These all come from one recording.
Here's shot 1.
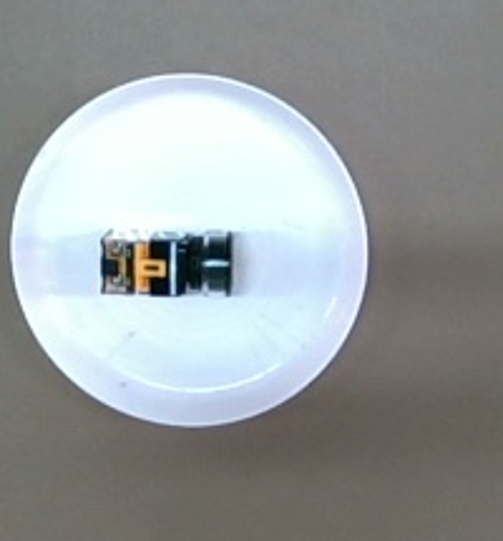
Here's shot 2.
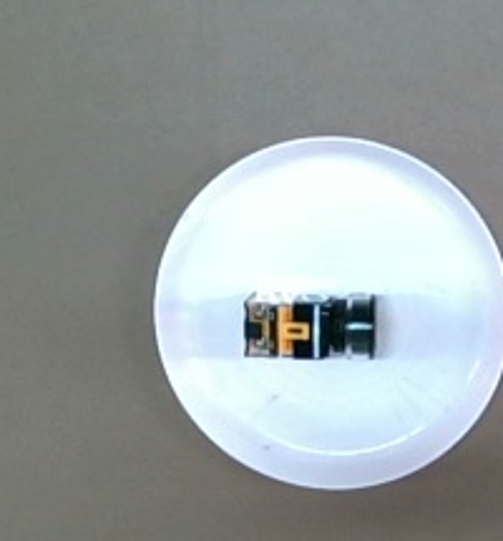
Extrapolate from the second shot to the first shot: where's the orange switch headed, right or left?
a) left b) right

a)

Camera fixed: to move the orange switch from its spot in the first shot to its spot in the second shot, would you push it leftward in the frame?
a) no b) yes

a)

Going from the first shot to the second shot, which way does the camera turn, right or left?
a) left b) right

a)

